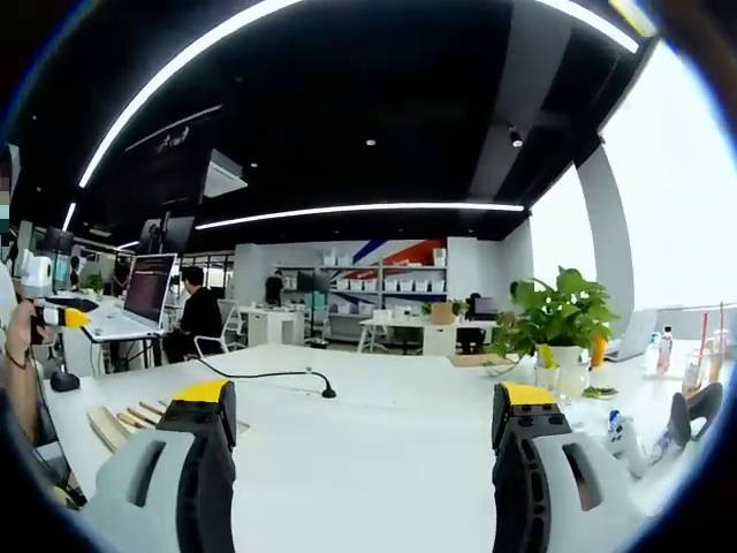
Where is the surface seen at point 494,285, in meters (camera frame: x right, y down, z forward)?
(2.801, 0.179, 4.728)

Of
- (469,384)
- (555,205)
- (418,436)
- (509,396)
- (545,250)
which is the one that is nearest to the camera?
(509,396)

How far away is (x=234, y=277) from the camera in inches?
206.69

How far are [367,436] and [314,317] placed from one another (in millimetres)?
4666

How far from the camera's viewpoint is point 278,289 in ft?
17.71

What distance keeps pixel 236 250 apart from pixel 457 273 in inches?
205.03

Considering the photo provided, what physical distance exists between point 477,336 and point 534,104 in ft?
10.32

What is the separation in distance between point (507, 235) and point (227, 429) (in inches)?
216.45

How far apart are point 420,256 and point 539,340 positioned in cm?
481.6

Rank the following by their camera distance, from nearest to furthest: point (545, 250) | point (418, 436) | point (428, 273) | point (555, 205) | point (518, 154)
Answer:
point (418, 436) < point (518, 154) < point (555, 205) < point (545, 250) < point (428, 273)

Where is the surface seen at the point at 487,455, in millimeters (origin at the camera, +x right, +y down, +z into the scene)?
(198, 289, 275)

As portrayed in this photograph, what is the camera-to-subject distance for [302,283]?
414.0 cm

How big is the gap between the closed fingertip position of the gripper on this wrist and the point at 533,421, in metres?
0.08

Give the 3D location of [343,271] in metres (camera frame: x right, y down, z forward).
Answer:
(-0.492, -0.128, 5.581)

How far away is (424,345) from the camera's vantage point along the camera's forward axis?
2.79 m

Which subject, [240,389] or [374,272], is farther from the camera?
[374,272]

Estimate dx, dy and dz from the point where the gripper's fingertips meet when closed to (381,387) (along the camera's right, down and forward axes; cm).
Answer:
(3.7, 26.9, 53.0)

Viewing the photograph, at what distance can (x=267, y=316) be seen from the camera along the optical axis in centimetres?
326.3

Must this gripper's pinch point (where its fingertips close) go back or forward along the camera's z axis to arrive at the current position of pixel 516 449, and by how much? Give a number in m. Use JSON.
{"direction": "back", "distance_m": 0.074}

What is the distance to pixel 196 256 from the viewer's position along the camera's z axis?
17.151 feet

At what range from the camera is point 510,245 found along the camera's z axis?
14.275 feet

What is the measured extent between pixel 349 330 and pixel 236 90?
4.81 meters

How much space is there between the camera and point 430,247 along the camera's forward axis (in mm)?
5291

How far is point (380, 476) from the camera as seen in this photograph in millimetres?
256

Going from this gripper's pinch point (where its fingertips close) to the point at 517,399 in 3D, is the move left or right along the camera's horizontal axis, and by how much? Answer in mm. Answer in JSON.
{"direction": "right", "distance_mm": 55}

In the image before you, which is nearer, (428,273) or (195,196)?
(195,196)

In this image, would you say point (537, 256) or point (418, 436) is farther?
point (537, 256)
